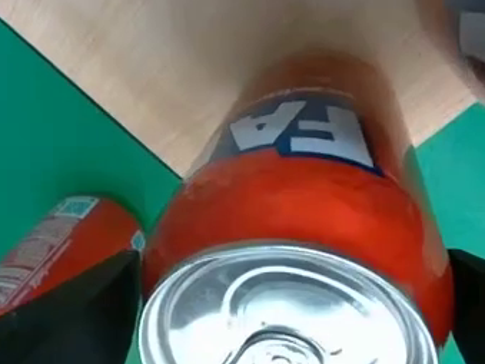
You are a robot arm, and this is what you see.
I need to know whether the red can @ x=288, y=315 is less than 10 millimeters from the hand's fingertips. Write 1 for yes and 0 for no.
0
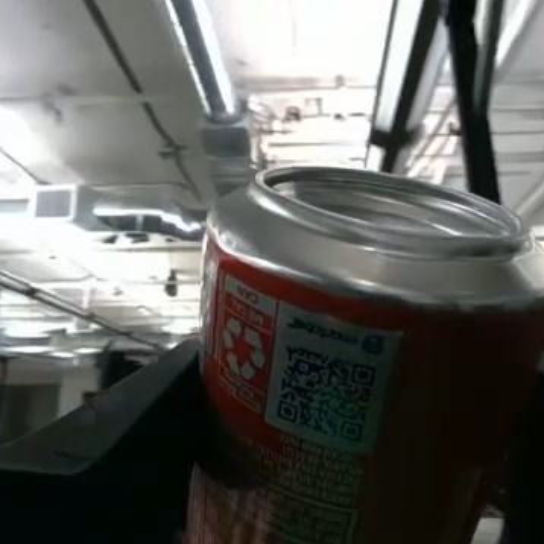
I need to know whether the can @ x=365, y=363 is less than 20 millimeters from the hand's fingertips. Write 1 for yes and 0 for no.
0
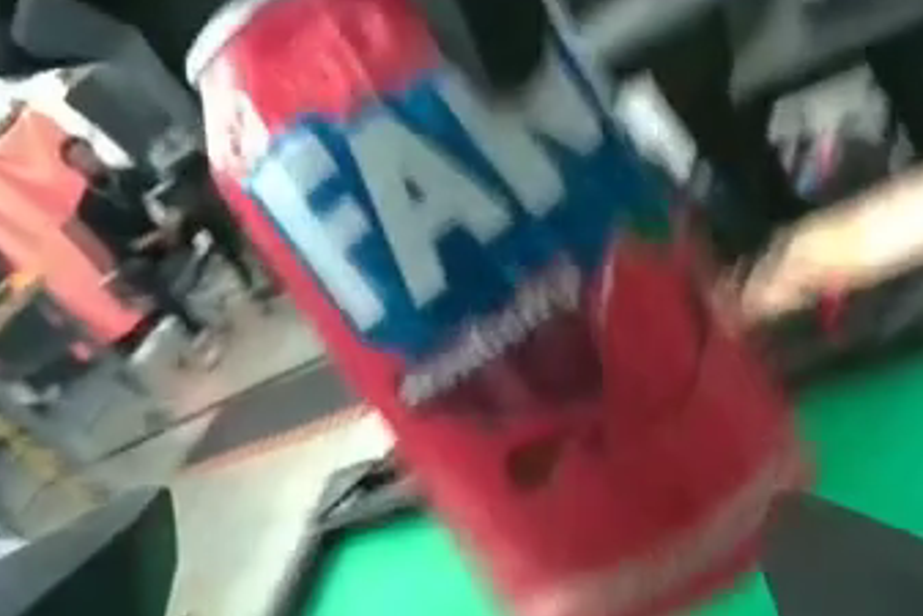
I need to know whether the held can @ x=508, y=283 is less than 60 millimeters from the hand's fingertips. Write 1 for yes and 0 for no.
1
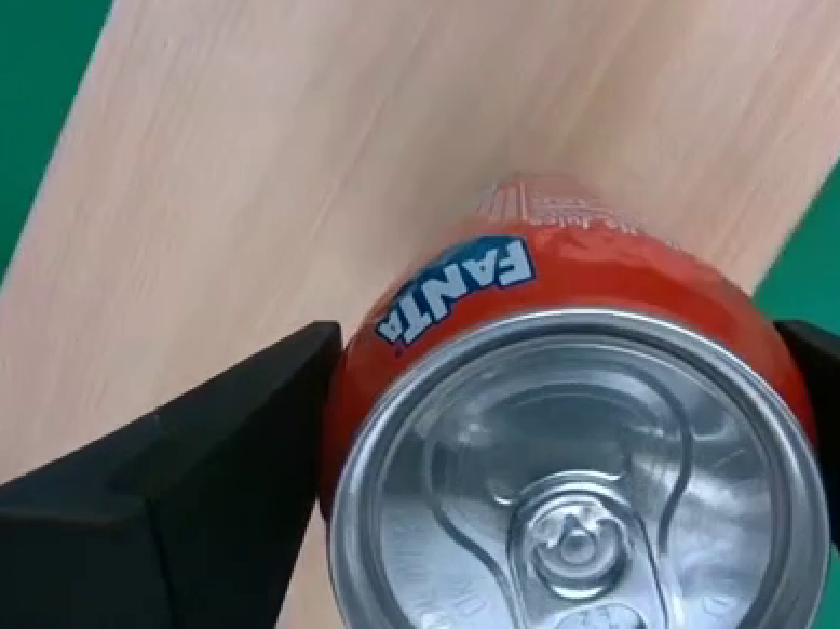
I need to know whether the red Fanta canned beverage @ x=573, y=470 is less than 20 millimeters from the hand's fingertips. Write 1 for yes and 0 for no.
0
